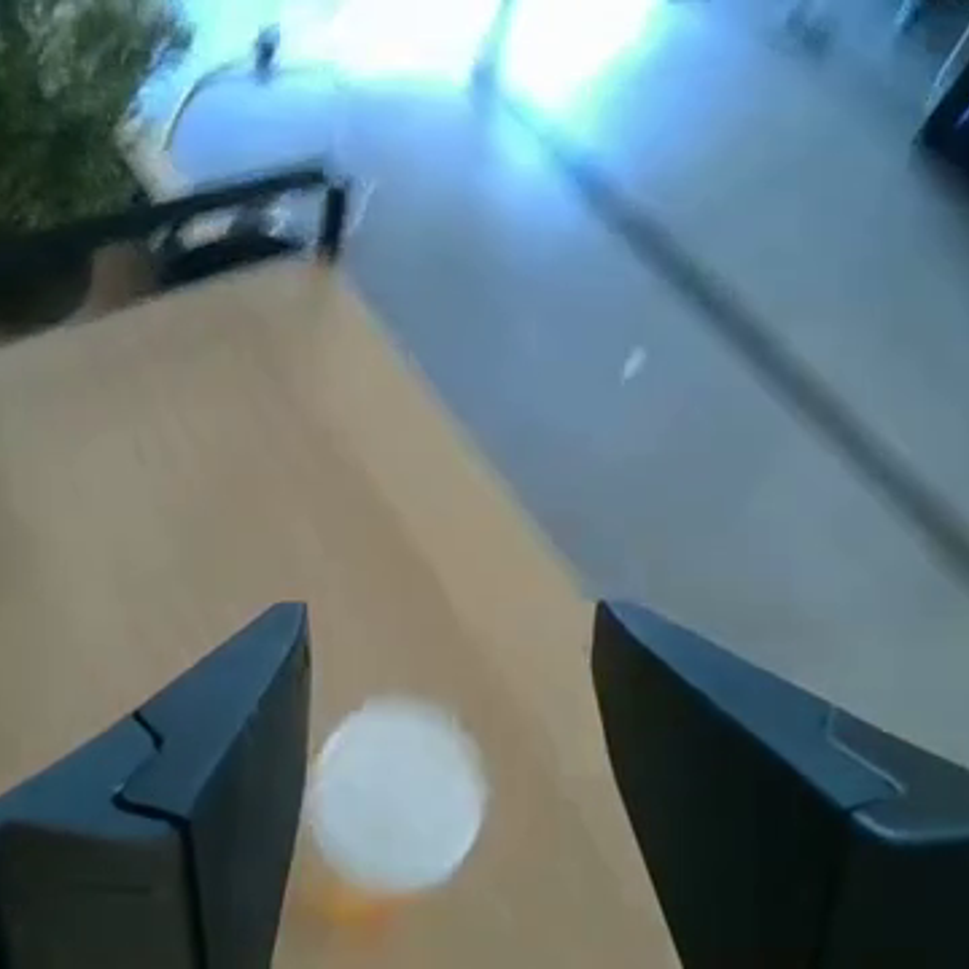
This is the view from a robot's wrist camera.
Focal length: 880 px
Work out how far the gripper fingertips are from the orange bottle at <386, 811>. Reply in plain English.
The distance from the fingertips to the orange bottle at <386, 811> is 3.6 centimetres.
